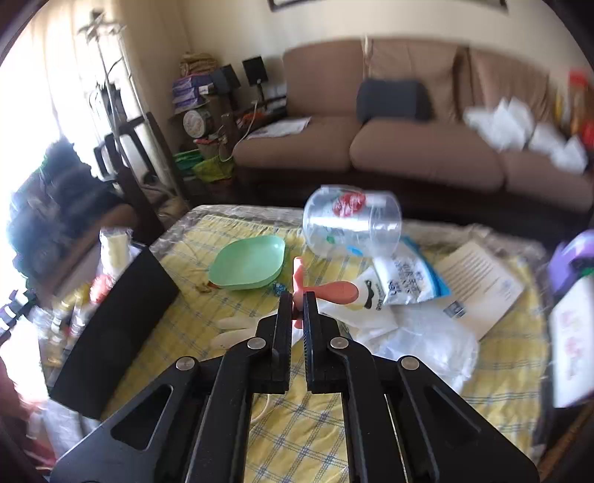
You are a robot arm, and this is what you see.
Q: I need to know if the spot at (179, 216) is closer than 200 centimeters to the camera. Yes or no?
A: Yes.
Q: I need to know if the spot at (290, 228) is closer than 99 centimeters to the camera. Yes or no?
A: Yes.
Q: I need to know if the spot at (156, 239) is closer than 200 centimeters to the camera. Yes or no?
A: Yes.
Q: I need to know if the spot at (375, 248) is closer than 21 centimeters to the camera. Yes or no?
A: No.
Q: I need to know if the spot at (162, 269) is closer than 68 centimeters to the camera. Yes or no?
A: Yes.
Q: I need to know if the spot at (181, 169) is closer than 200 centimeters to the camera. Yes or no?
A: Yes.
